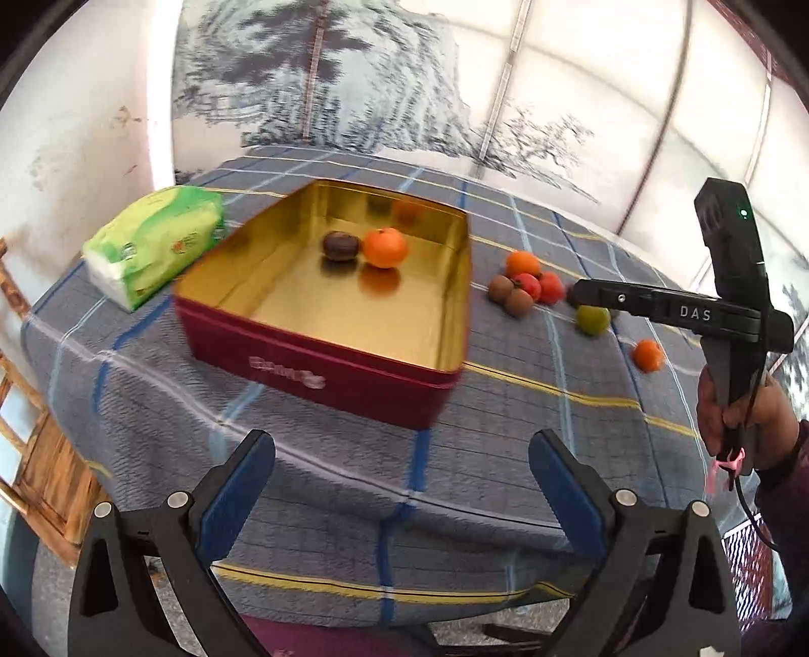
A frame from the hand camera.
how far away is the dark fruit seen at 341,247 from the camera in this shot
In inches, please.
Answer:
10.5 inches.
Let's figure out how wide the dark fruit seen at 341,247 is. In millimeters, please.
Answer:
34 millimeters.
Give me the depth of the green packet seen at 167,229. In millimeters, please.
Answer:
195 millimeters.
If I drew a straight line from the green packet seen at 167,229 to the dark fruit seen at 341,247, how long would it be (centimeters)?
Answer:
16.2 centimeters.
